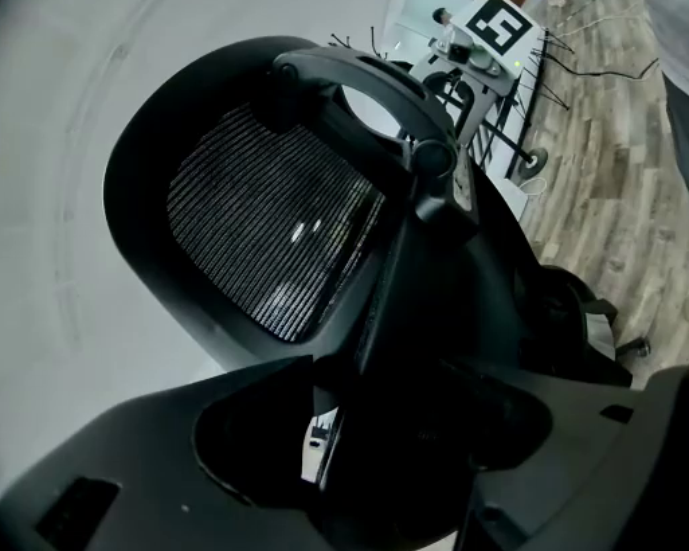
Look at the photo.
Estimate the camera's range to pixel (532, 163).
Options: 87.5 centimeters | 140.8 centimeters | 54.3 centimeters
140.8 centimeters
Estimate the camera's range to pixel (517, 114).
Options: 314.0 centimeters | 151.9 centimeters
151.9 centimeters
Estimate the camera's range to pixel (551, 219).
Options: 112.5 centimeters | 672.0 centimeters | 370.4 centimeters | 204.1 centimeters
112.5 centimeters
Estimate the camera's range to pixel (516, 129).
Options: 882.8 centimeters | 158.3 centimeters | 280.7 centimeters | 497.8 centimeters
158.3 centimeters
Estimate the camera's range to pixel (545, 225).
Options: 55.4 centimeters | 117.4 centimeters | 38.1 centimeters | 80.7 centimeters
117.4 centimeters
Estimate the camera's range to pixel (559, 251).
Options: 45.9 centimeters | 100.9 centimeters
100.9 centimeters
